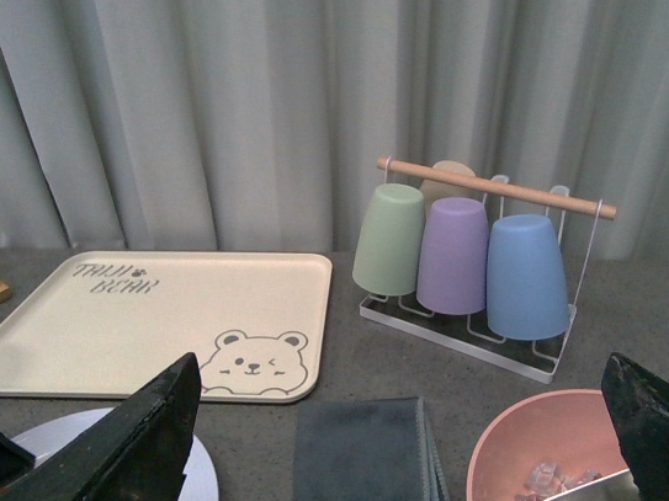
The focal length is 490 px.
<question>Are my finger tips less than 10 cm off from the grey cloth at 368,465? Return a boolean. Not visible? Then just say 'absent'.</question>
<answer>false</answer>
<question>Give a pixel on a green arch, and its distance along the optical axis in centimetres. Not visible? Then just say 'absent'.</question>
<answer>absent</answer>
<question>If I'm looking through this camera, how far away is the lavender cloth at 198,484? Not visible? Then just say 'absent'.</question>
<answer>absent</answer>
